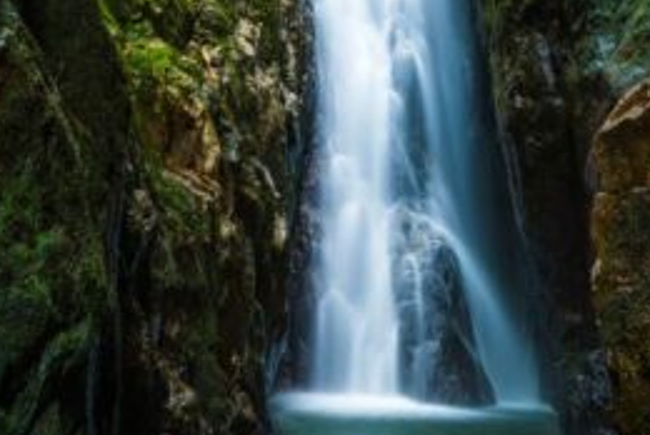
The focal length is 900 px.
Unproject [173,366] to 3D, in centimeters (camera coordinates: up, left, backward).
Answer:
(-120, 120, -730)

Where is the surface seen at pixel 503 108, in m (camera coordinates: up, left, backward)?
(1.48, -2.47, -12.39)

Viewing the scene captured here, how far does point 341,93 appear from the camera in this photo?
1739cm

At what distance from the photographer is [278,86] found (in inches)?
501

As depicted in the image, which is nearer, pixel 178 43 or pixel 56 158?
pixel 56 158

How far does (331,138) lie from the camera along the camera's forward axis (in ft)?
56.5

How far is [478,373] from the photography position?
51.9ft

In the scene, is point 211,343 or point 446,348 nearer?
point 211,343

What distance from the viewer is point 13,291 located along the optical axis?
4428 mm

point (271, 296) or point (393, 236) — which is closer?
point (271, 296)

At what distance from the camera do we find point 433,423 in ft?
42.1

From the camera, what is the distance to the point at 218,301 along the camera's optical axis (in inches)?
349

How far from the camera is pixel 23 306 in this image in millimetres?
4458

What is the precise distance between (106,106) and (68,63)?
434 millimetres

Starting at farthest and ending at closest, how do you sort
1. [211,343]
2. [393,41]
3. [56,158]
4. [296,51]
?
[393,41] > [296,51] > [211,343] > [56,158]

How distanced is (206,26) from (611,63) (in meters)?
4.71

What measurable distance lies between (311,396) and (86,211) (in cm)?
1023

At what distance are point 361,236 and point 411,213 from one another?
46.9 inches

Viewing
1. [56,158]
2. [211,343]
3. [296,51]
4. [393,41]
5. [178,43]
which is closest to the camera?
[56,158]

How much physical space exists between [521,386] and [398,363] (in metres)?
2.71

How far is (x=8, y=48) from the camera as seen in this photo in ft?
15.7

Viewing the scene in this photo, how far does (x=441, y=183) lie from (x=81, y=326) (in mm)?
13703

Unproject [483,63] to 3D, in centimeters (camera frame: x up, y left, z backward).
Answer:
(279, -293, -1658)
